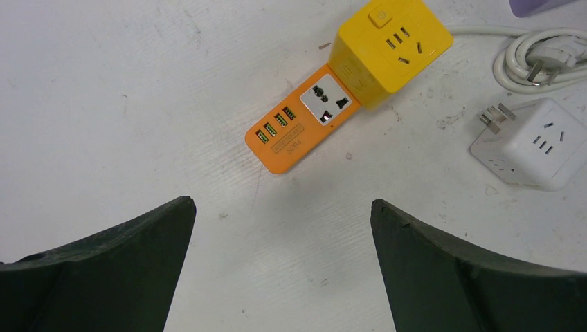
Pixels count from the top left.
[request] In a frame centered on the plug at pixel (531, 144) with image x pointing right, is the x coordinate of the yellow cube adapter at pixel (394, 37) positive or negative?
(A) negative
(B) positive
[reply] (A)
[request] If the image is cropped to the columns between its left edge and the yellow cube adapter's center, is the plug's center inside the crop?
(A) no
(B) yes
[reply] (A)
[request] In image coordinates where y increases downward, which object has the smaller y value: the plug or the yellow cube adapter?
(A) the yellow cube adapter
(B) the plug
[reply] (A)
